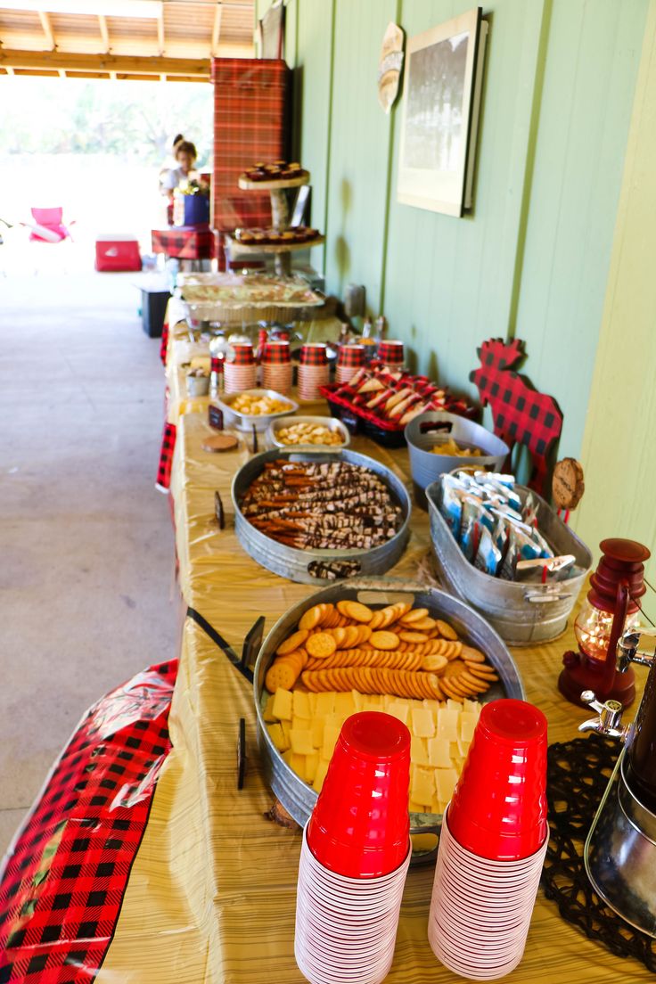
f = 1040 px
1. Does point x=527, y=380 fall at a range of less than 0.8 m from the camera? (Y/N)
N.
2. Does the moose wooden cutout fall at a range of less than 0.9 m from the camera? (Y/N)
N.
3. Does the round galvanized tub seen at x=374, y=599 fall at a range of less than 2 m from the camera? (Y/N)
Y.
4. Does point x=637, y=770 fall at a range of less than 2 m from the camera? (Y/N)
Y.
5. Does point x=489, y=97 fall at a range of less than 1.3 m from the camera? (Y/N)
N.
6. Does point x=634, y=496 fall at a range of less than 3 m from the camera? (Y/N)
Y.
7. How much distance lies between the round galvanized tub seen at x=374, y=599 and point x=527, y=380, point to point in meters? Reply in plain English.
The distance from the round galvanized tub seen at x=374, y=599 to point x=527, y=380 is 0.62 m.
